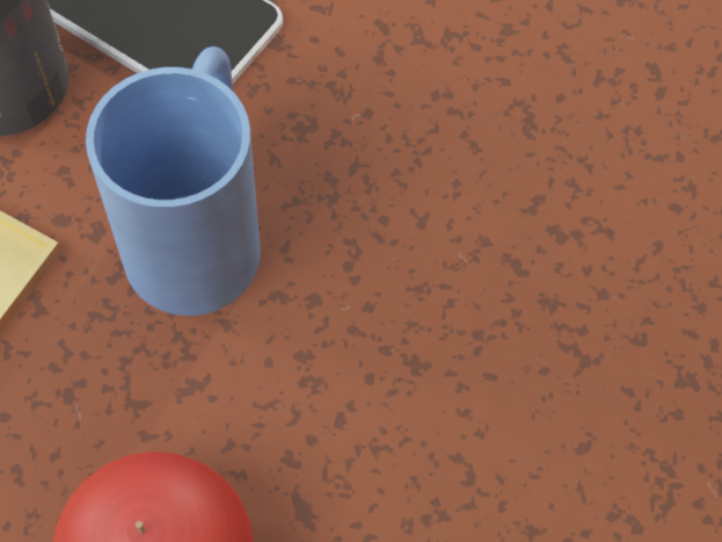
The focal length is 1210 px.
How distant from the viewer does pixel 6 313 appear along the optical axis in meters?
0.558

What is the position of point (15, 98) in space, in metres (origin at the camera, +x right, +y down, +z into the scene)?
(-0.166, -0.083, 0.579)

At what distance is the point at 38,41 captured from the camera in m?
0.564

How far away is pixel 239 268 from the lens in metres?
0.551

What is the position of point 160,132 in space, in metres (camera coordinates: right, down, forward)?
(-0.089, -0.062, 0.539)

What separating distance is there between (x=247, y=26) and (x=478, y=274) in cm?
18.1

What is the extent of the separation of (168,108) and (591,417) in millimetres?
236

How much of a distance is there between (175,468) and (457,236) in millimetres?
194

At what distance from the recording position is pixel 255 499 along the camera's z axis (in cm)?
53.4

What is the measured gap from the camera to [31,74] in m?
0.574

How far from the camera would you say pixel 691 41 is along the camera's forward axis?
0.649 metres

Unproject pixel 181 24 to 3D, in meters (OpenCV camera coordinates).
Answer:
(-0.094, -0.129, 0.632)

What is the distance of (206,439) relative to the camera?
545 millimetres

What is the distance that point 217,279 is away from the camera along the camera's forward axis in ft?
1.782

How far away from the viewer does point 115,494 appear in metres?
0.461
